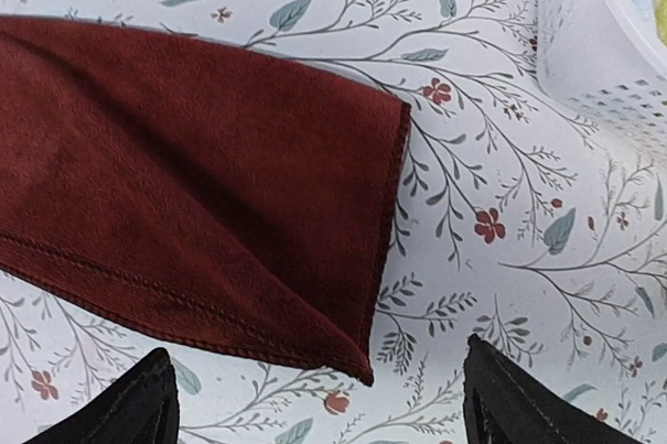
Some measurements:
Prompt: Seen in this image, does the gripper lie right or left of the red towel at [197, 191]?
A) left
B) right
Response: B

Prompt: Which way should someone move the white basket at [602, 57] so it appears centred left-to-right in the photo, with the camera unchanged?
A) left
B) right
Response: A

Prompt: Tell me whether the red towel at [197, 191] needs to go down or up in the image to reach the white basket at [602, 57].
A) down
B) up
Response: B

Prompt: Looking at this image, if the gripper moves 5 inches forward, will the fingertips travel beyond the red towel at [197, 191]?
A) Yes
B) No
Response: A

